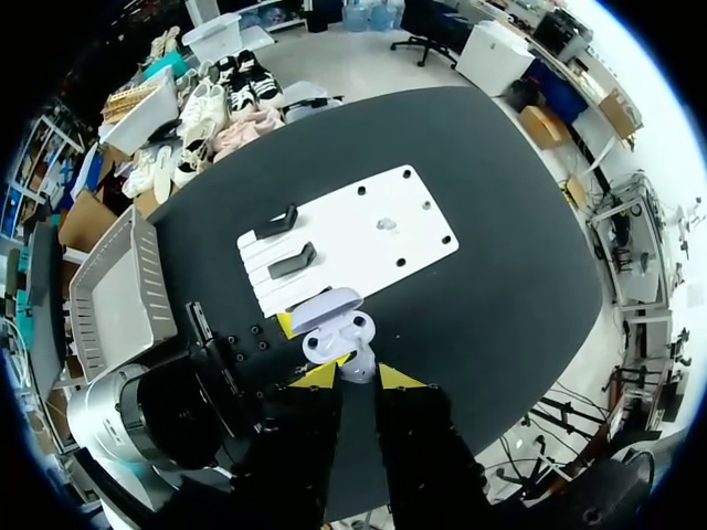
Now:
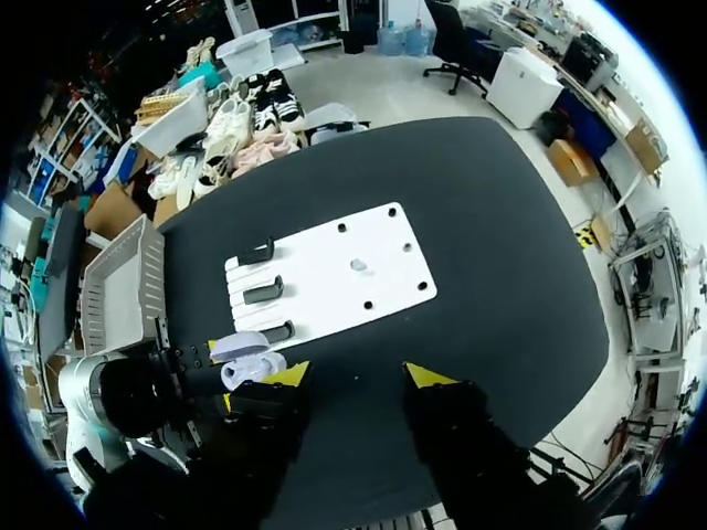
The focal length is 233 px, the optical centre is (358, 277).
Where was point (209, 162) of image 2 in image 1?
[188, 148]
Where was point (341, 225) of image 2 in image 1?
[361, 188]
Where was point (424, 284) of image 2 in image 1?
[448, 238]
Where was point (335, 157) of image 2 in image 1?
[338, 124]
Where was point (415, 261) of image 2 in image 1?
[436, 217]
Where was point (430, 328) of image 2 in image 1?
[457, 279]
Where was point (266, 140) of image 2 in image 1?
[248, 119]
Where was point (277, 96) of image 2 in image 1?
[253, 76]
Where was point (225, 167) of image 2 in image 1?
[206, 151]
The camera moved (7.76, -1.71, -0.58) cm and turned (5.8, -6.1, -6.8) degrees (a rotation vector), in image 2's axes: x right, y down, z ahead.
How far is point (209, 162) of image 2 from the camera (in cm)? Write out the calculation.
Same point in image 1: (188, 148)
Lens distortion: too large to triangulate
Estimated depth ≈ 58.4 cm
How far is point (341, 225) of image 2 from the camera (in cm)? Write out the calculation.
Same point in image 1: (361, 188)
Lens distortion: small
Corrected for the turn = (361, 188) rotated by (-5.8, 6.1, 6.8) degrees = (394, 216)
Disparity in x = 394 − 341 = 53 px
Pixels from centre = 394 − 358 = 36 px
Depth = (focal length × move right − pixels from centre × move ahead) / disparity = (233 × 7.76 − 36 × (-0.58)) / 53 = (1808.08 − (-20.88)) / 53 = 1828.96 / 53 = 34.5 cm
